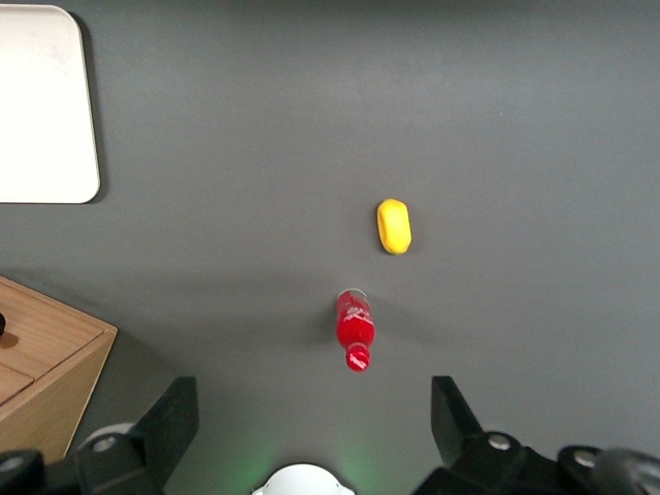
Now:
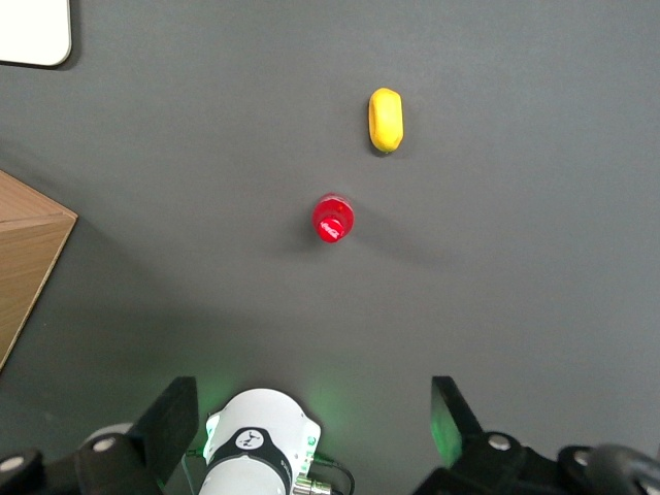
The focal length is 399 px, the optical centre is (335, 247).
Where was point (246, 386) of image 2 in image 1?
[284, 462]
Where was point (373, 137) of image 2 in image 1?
[384, 243]
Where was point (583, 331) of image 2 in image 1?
[589, 389]
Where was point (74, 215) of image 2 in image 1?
[114, 329]
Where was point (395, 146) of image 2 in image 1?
[404, 250]
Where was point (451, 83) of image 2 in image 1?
[451, 184]
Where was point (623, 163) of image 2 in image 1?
[615, 239]
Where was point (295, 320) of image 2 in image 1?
[324, 402]
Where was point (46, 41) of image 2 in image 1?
[76, 183]
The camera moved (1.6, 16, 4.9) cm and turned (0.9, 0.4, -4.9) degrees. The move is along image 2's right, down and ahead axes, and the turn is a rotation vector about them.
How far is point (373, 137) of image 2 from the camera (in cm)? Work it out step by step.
Same point in image 1: (384, 243)
Lens distortion: small
Corrected for the turn = (384, 243) rotated by (-0.9, -0.4, 4.9) degrees = (381, 253)
Shift in y = 253 - 137 = 116 px
Pixels from centre = 253 - 247 = 6 px
Depth = (focal length · move down - pixels from centre · move ahead) / shift = (399 · 16 - 6 · 4.9) / 116 = (6384 - 29.4) / 116 = 6354.6 / 116 = 54.8 cm
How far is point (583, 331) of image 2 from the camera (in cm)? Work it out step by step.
Same point in image 1: (589, 389)
Lens distortion: small
Corrected for the turn = (589, 389) rotated by (-0.9, -0.4, 4.9) degrees = (573, 417)
Shift in y = 417 - 331 = 86 px
Pixels from centre = 417 - 247 = 170 px
Depth = (focal length · move down - pixels from centre · move ahead) / shift = (399 · 16 - 170 · 4.9) / 86 = (6384 - 833) / 86 = 5551 / 86 = 64.5 cm
